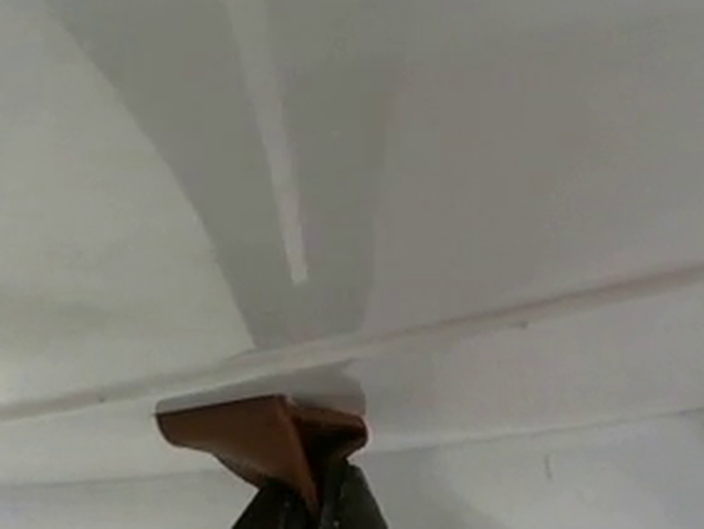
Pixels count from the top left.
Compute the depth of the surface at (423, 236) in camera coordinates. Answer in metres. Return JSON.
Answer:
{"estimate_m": 0.084}
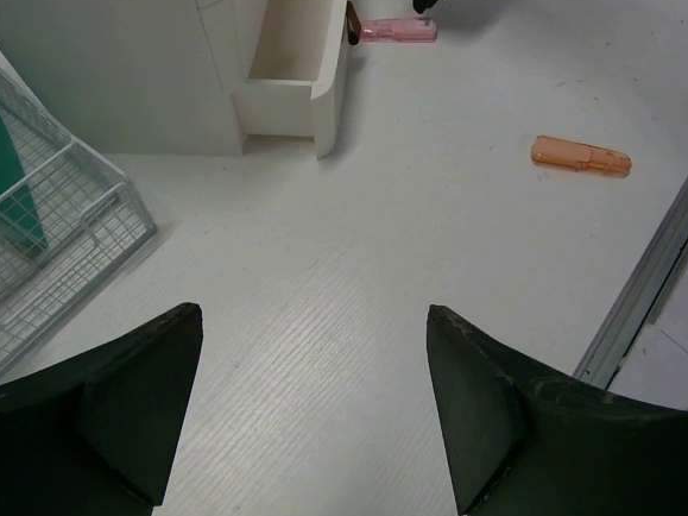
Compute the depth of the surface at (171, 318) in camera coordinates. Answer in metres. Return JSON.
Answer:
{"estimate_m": 0.125}
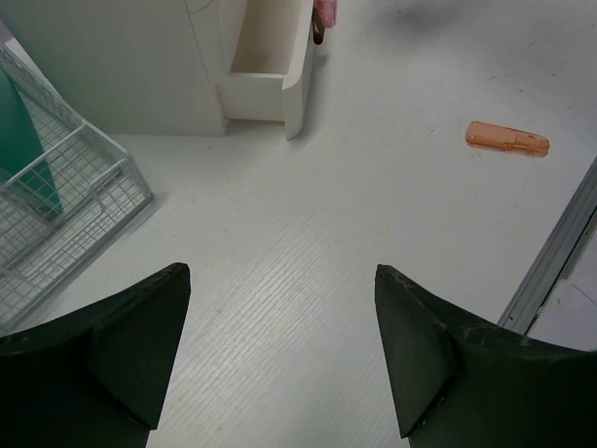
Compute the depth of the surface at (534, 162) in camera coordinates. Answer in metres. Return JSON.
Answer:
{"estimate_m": 0.413}
